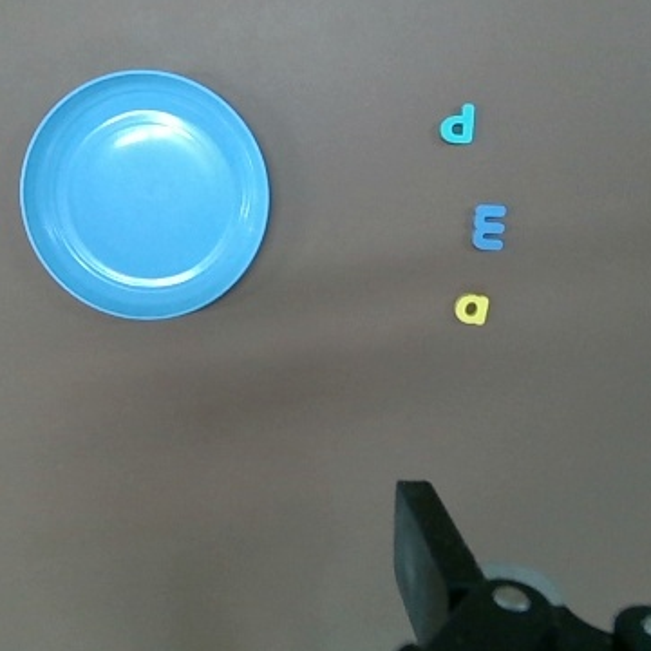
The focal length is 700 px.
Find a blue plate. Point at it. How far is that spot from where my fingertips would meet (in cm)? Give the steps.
Where the fingertips would meet: at (191, 497), depth ≈ 16.4 cm
Blue plate: at (145, 196), depth ≈ 57.1 cm
Forward = object depth − fingertip depth = 57.1 − 16.4 = 40.7 cm
Right of the fingertips ≈ -6.3 cm
Down from the fingertips ≈ -9.2 cm
Distance = √(forward² + right² + down²) = √(40.7² + (-6.3)² + (-9.2)²) = 42.2 cm
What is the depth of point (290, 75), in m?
0.557
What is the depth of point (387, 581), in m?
0.612
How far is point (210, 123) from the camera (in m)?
0.556
